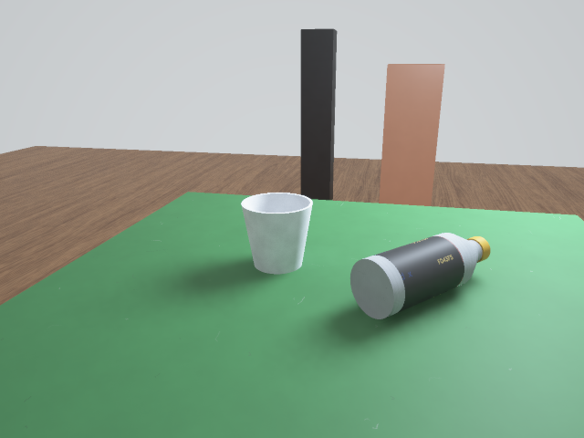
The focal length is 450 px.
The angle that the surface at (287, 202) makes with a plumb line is 10 deg.
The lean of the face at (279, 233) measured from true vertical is 9 deg.
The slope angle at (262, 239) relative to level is 81 deg.
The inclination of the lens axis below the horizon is 19 deg.
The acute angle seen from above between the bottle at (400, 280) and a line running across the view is 35 deg.
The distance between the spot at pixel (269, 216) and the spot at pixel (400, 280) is 165 mm.
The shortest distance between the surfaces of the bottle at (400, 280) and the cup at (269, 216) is 92 mm.
